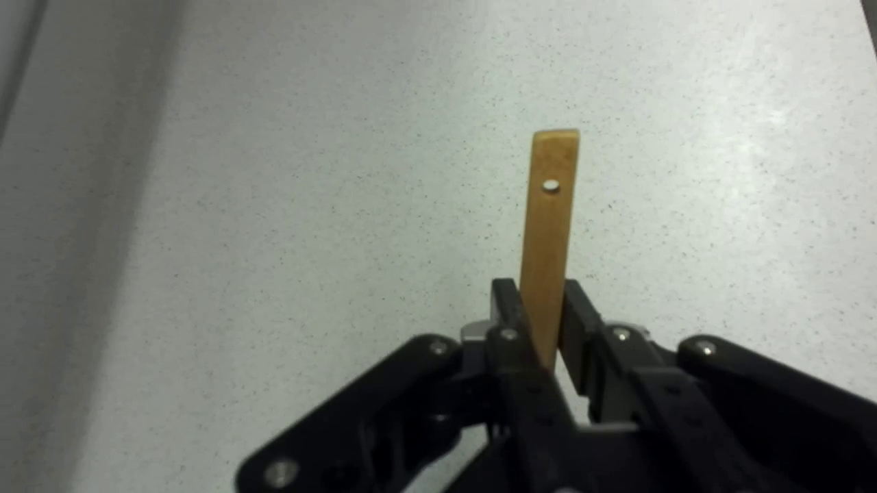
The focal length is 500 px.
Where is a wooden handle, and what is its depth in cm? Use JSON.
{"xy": [552, 159], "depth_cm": 14.1}
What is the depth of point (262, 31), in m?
0.500
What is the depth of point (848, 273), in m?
0.287
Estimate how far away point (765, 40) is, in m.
0.343
